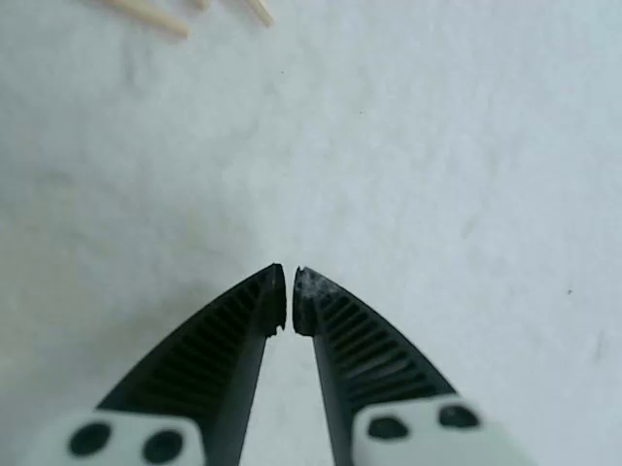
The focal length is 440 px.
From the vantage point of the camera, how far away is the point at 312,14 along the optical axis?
18.1 centimetres

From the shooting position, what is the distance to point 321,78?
18.3 centimetres

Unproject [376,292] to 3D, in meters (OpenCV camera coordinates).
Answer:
(0.026, 0.027, 0.196)

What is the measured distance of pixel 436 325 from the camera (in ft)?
0.692

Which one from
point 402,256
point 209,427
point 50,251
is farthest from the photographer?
point 402,256

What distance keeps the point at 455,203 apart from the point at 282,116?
0.095 metres

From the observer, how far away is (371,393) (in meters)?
0.087

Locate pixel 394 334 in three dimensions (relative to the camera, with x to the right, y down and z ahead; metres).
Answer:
(0.017, 0.023, 0.102)

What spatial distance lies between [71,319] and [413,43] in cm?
18.0

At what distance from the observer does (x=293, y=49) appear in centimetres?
17.8

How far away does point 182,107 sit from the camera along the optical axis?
16.1 cm

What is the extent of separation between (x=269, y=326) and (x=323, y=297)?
0.058ft

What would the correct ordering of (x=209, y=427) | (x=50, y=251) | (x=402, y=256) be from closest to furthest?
(x=209, y=427) < (x=50, y=251) < (x=402, y=256)

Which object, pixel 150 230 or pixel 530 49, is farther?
pixel 530 49

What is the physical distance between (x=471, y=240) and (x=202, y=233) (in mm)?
131

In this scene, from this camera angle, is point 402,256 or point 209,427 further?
point 402,256

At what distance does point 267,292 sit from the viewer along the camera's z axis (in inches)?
4.80

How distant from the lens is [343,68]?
187mm

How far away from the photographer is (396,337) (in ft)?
0.331

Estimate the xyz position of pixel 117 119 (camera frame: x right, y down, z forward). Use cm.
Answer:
(-7.0, -3.9, 15.2)

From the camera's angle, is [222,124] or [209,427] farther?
[222,124]
